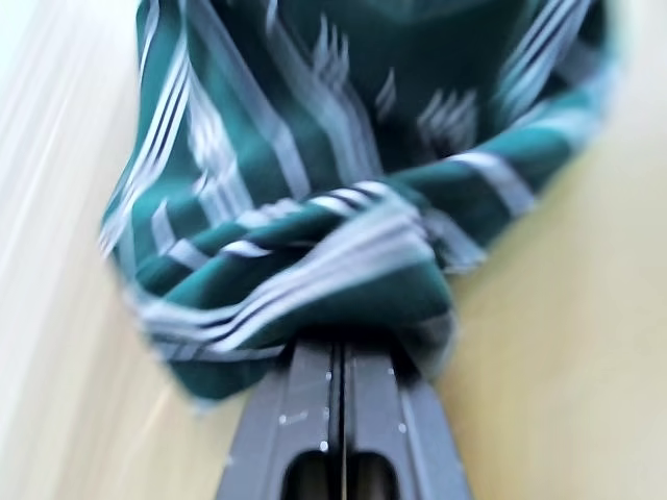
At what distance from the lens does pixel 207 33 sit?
134mm

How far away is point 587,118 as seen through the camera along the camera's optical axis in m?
0.087

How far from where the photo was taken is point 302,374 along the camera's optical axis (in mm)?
62

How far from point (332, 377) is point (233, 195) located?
0.084 m

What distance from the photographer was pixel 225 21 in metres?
0.129

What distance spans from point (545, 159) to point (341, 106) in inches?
2.61

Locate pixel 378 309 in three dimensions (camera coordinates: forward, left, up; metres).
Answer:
(0.071, -0.009, -0.009)

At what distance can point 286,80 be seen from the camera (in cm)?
11.9

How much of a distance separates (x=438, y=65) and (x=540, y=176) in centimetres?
4.7

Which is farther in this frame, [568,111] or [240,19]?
[240,19]

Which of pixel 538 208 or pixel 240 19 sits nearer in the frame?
pixel 538 208

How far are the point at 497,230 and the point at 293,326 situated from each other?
60 millimetres

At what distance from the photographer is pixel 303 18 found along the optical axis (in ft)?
0.374

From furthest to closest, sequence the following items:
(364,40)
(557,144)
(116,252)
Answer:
(116,252), (364,40), (557,144)

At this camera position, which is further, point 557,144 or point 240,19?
point 240,19

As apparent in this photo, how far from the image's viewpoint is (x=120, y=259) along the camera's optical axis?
13.8 cm

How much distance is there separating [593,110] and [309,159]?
0.279 feet

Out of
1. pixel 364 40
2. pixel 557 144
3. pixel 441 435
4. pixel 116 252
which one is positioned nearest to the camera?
pixel 441 435

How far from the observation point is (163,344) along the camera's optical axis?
101mm

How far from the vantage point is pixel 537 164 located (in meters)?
0.078

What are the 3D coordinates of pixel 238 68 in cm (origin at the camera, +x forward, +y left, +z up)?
(12.9, 4.1, 8.3)

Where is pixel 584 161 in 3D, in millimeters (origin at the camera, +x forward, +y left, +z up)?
(96, -75, 33)
